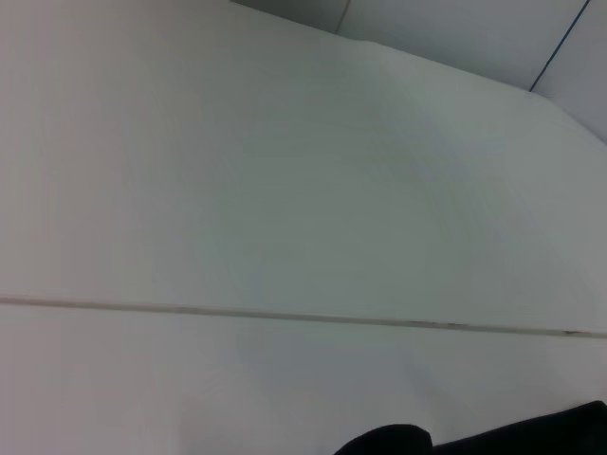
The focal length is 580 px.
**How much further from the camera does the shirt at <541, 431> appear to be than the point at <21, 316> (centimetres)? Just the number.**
6.2

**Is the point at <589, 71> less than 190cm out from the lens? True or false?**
True.

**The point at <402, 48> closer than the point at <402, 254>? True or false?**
False.

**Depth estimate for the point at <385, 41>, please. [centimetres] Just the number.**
93.6

